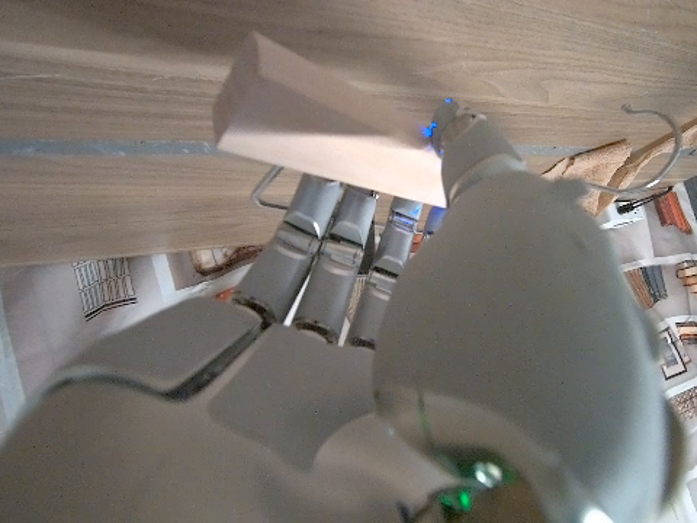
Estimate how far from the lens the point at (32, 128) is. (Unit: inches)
10.0 in
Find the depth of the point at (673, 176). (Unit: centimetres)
59.8 cm
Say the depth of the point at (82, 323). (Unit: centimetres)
48.6 cm
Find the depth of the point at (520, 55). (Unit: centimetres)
24.3 cm
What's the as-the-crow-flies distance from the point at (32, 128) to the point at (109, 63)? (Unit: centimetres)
8.7 cm
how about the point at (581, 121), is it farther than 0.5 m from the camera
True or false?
False
